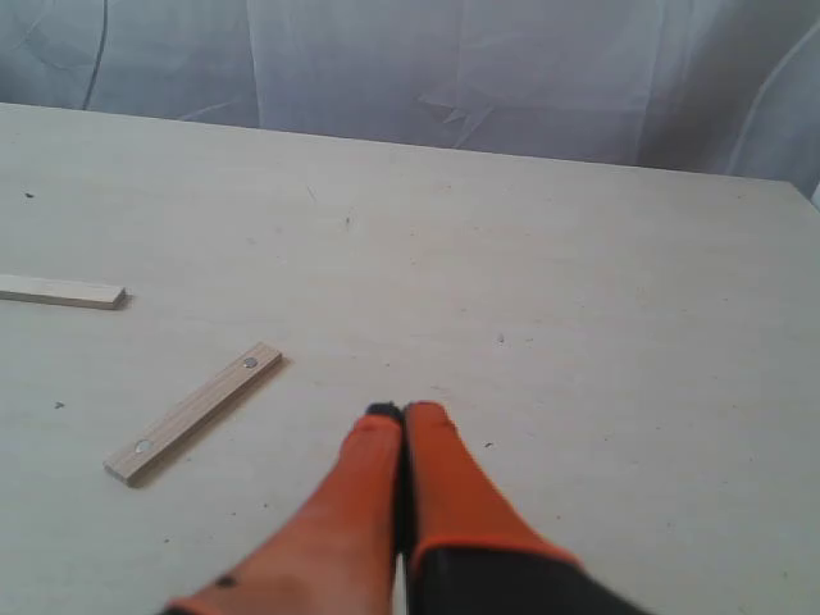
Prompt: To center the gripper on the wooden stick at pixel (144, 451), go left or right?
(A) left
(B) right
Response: (A) left

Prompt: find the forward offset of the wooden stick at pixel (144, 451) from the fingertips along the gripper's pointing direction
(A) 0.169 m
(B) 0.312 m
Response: (A) 0.169 m

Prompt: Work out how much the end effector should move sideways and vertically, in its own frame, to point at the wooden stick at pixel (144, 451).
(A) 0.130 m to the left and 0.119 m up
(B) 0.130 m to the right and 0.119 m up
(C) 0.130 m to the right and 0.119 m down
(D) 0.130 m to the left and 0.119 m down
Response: (D) 0.130 m to the left and 0.119 m down

